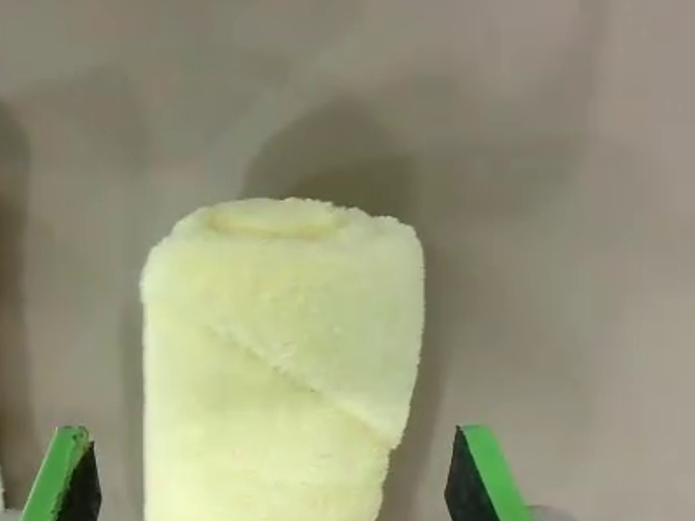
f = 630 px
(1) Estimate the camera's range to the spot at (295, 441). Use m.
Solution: 0.159
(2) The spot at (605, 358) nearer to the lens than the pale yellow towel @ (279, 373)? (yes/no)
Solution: No.
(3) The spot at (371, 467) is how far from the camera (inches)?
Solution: 6.8
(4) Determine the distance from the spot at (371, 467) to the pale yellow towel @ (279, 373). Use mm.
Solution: 43
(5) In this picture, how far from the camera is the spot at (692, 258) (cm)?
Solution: 18.9
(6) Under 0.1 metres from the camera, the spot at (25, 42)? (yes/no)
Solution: No.
